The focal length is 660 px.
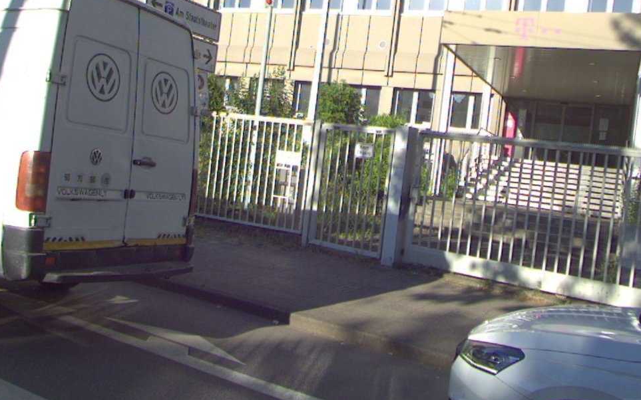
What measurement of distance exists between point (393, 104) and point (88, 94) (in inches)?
942

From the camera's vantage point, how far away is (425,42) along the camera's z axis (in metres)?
27.2

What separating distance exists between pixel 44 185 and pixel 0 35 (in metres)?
1.15

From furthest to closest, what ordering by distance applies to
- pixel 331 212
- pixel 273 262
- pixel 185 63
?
pixel 331 212 → pixel 273 262 → pixel 185 63

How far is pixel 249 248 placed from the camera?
1011 cm

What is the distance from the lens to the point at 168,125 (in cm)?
551

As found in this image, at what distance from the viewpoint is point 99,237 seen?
4.91 m

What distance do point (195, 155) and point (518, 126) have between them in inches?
850

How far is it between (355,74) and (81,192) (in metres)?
24.5

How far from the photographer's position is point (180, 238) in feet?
18.7

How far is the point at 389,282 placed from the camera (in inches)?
345

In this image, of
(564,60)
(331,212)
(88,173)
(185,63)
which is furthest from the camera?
(564,60)

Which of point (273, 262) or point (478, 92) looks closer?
point (273, 262)

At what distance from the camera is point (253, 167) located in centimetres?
1111

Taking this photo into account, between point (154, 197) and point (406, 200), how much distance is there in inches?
198

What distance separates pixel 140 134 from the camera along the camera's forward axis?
5.20 meters

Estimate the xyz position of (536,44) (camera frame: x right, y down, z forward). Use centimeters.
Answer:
(523, -363, 1596)

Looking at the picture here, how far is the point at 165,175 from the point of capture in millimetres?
5520

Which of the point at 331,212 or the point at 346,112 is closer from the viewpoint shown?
the point at 331,212

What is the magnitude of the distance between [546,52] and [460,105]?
590 inches

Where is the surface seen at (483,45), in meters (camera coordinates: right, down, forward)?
(4.08, -3.74, 16.44)

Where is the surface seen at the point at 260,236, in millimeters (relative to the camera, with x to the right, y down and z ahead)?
(-998, 574, 10849)

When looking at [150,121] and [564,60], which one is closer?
[150,121]
